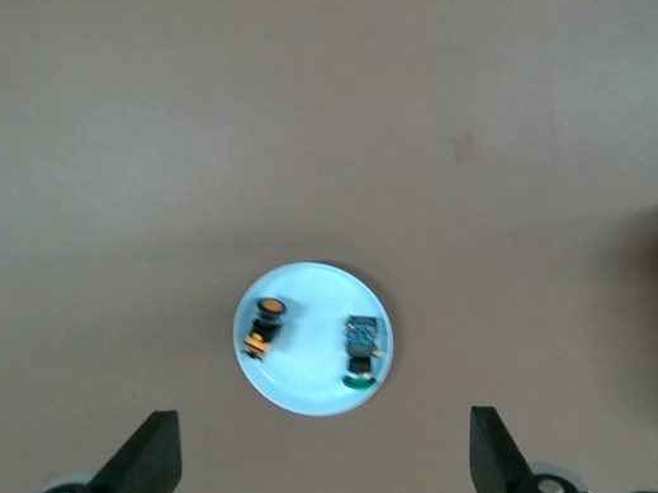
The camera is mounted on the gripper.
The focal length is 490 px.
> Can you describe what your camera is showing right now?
I see a round light blue plate on a plain greyish-brown surface, holding two small objects, with the dark tips of my gripper at the bottom corners.
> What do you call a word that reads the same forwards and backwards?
A palindrome
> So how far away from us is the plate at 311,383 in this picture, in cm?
Roughly 60.0cm.
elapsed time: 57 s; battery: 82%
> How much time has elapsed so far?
57 seconds
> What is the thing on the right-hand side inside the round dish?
It looks like a small blue electronic circuit board with a dark part and a green round piece at its lower end.
